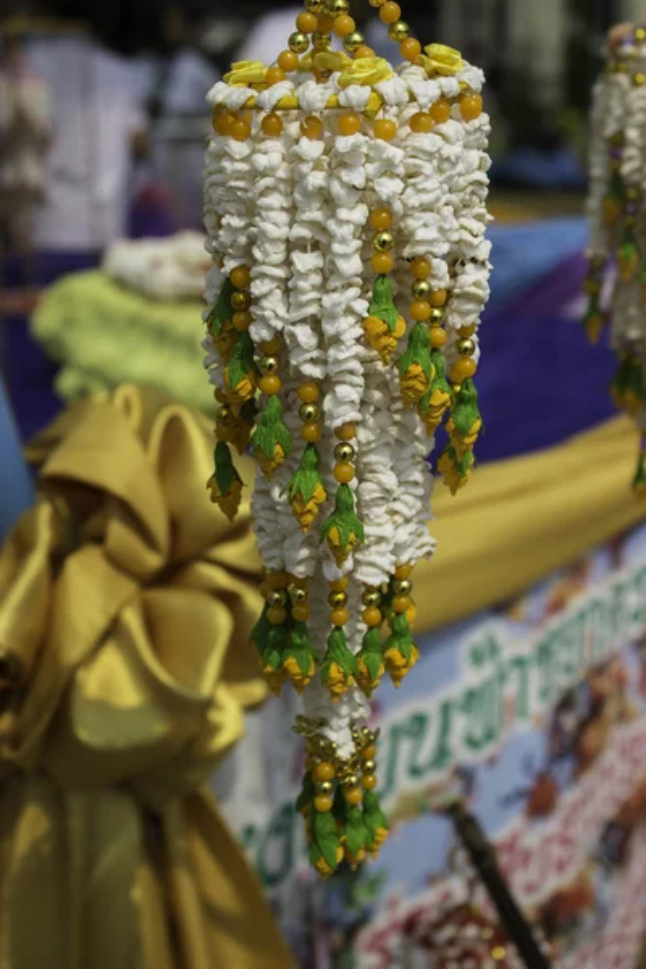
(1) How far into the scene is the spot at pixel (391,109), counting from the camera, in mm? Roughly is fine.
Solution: about 741 mm
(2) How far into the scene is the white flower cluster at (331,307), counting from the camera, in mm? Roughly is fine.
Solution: about 736 mm
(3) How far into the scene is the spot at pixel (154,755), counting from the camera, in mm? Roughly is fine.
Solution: about 972 mm
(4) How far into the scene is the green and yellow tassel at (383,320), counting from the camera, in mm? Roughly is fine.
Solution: about 738 mm
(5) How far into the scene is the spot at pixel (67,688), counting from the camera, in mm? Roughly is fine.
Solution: about 971 mm
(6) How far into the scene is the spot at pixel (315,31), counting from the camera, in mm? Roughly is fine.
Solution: about 756 mm
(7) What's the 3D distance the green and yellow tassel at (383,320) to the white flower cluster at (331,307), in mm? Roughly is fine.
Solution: about 23 mm
